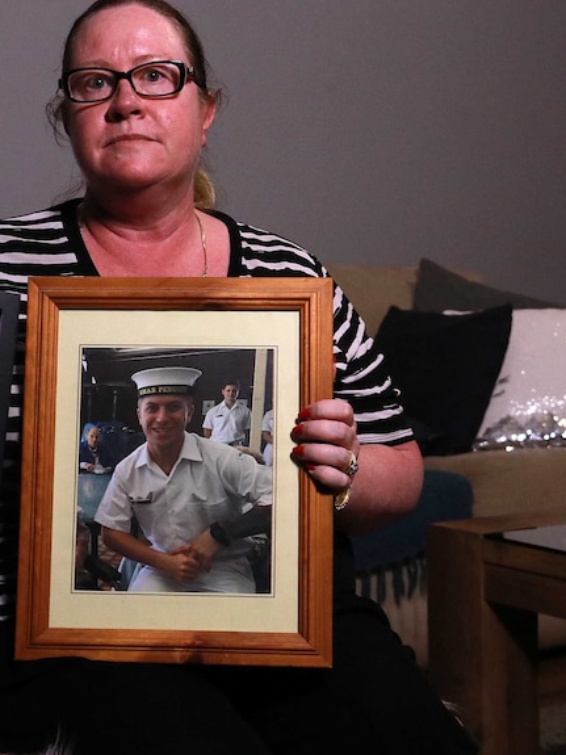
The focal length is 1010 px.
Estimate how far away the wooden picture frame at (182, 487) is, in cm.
92.2
